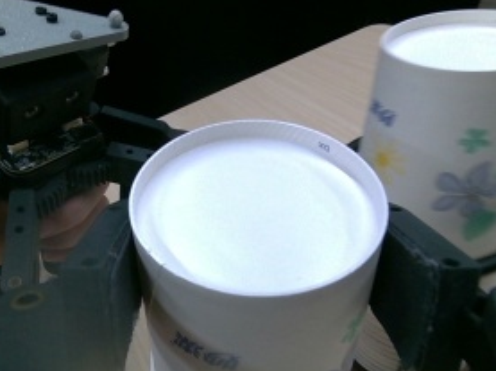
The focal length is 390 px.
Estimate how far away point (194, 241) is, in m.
0.079
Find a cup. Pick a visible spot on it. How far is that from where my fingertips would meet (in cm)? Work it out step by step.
Where the fingertips would meet: pixel (246, 223), depth: about 11.2 cm
Cup: pixel (260, 205), depth: about 8.5 cm
Ahead = object depth - fingertip depth = 8.5 - 11.2 = -2.7 cm
Right of the fingertips: about 0.1 cm
Down from the fingertips: about -0.5 cm
Total distance = sqrt(ahead^2 + right^2 + down^2) = sqrt((-2.7)^2 + 0.1^2 + (-0.5)^2) = 2.7 cm
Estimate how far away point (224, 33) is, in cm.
91.0
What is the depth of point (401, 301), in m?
0.081
